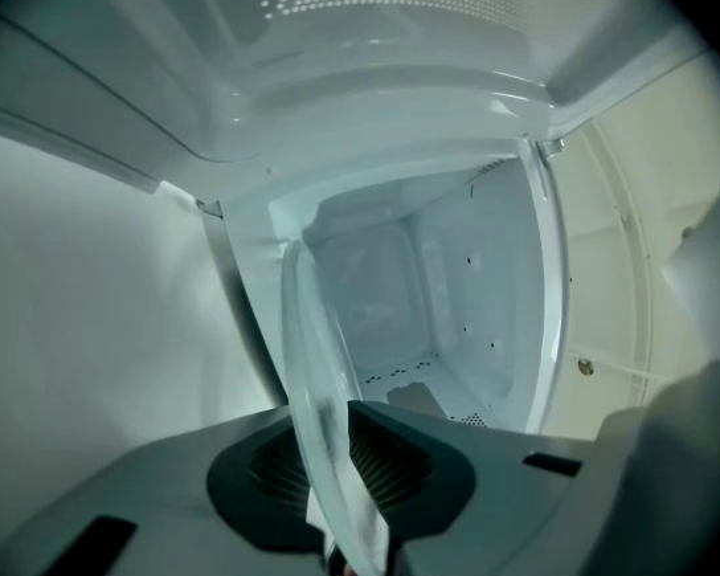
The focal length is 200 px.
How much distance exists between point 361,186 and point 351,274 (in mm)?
243

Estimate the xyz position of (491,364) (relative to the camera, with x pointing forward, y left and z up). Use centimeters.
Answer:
(23.2, -17.6, -9.8)

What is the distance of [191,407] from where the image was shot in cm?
6.1

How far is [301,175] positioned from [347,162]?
0.95 inches

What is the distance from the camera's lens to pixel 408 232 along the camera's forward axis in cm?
35.0

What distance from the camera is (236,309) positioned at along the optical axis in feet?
0.405

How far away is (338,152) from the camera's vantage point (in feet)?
0.275

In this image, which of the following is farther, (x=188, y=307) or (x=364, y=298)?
(x=364, y=298)

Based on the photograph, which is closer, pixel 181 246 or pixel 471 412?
pixel 181 246

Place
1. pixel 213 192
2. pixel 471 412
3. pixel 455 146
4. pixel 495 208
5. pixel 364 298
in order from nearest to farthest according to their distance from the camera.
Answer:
pixel 213 192, pixel 455 146, pixel 495 208, pixel 471 412, pixel 364 298

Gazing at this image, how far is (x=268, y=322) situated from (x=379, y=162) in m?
0.110

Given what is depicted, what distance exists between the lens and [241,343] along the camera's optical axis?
0.388 ft

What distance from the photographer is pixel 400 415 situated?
0.255ft

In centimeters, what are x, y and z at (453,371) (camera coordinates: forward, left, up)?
(32.2, -16.6, -14.3)

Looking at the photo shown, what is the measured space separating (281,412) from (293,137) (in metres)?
0.118

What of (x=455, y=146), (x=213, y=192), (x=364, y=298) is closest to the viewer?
(x=213, y=192)

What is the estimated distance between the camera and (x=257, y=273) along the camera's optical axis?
104mm

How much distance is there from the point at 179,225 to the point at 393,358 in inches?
15.42

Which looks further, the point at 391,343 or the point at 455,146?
the point at 391,343

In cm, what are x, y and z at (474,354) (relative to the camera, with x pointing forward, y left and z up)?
(27.5, -17.4, -9.7)

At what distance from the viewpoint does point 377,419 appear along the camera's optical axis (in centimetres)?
7.6

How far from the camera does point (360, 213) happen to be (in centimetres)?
29.3

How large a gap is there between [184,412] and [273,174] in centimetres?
11.6
